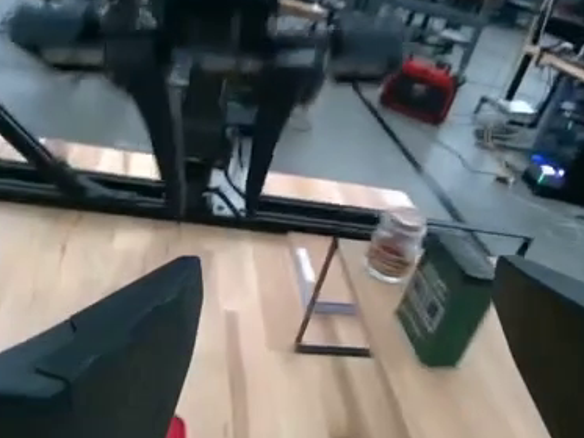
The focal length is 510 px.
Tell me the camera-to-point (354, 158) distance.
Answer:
2.88 meters
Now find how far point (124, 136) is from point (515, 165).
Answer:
2.51 meters
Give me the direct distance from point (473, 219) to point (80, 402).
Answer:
2.72 meters
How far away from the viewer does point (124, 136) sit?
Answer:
2.49 meters
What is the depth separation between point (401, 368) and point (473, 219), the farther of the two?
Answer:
2.25 meters
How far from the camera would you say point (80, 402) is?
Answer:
0.06 meters
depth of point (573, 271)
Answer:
2.41 meters
